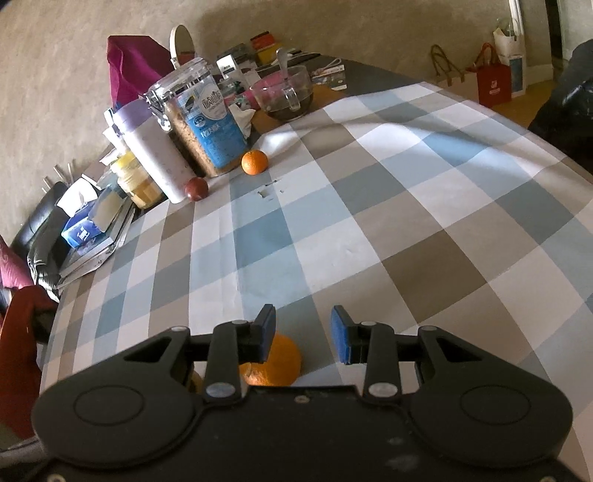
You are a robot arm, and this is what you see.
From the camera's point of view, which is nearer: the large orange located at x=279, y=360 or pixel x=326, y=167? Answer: The large orange located at x=279, y=360, it seems.
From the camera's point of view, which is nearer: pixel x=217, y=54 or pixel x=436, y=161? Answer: Pixel x=436, y=161, it seems.
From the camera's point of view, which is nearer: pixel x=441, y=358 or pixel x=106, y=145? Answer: Pixel x=441, y=358, it seems.
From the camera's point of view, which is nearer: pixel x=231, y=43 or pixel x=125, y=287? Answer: Pixel x=125, y=287, it seems.
